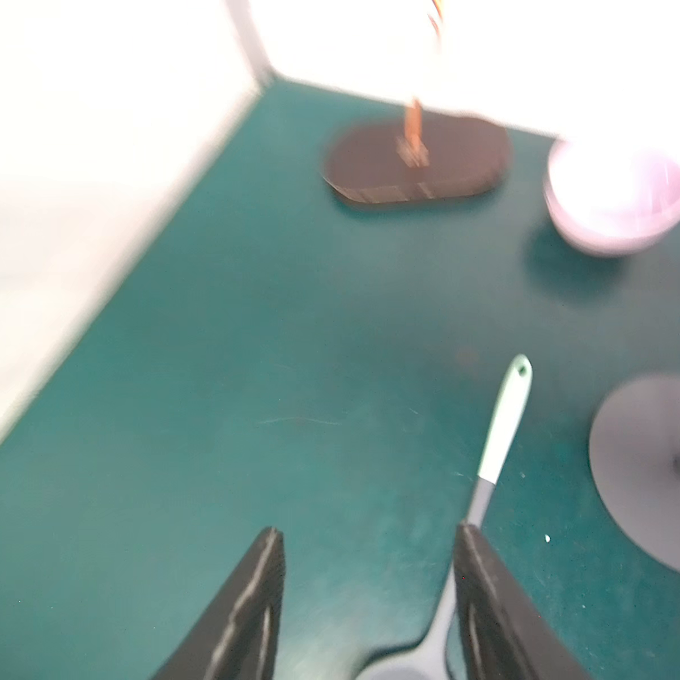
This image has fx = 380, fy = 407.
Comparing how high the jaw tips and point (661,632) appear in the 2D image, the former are higher.
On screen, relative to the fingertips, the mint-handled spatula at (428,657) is lower.
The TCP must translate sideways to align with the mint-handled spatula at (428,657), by 4.6 cm to the right.
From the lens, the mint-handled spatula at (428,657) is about 27.3 cm away.
